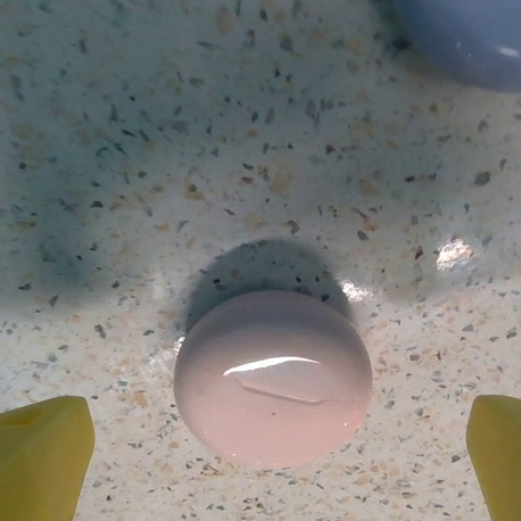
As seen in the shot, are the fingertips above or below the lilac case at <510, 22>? below
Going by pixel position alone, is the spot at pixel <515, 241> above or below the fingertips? above
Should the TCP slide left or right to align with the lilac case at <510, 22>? right
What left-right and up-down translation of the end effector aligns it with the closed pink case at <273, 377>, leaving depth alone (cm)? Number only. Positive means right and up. (-0.1, 0.1)
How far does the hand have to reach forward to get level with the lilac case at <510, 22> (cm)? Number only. 1.6
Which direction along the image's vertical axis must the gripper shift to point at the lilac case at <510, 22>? up
